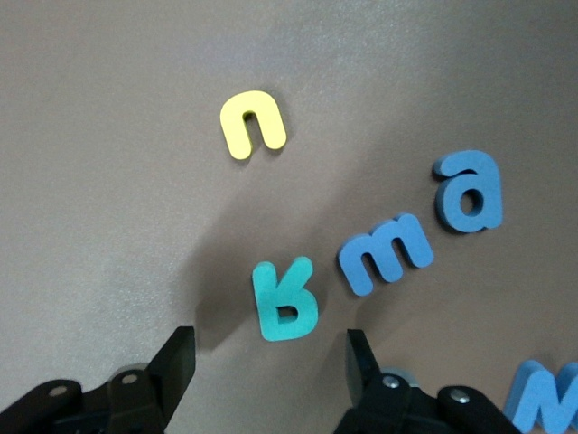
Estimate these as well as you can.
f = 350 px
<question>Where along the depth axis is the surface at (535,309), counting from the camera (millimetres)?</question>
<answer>I'd say 155 millimetres.</answer>
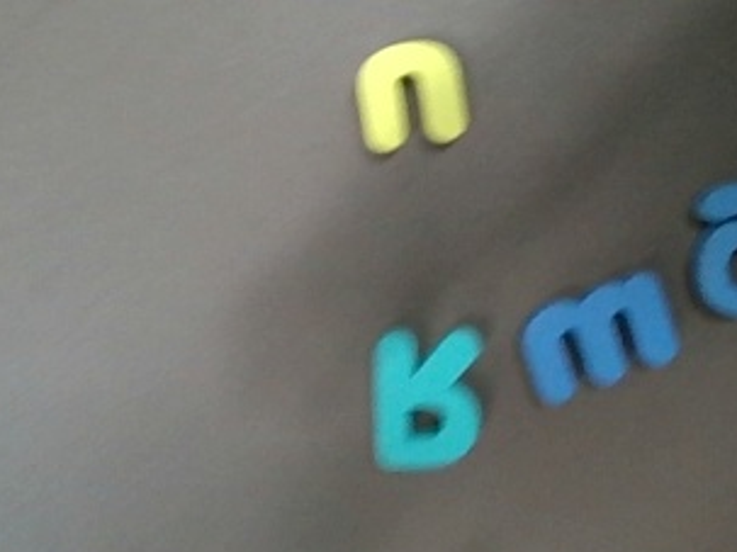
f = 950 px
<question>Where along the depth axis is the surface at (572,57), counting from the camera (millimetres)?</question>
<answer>I'd say 230 millimetres.</answer>
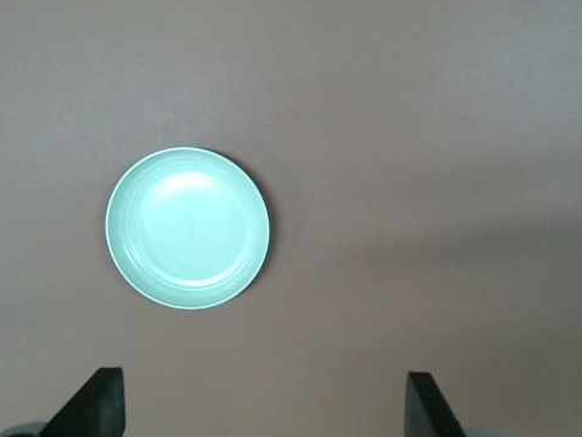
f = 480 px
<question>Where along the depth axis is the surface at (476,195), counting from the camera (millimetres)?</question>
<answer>I'd say 592 millimetres.</answer>
